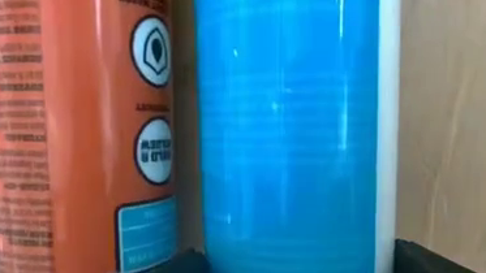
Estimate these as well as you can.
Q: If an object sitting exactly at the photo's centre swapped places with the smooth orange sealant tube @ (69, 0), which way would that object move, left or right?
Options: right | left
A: left
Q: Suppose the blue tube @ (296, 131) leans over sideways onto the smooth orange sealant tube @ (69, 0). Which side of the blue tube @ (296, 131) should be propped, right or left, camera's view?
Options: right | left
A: left
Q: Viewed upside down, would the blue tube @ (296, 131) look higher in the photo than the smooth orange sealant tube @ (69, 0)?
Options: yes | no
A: yes
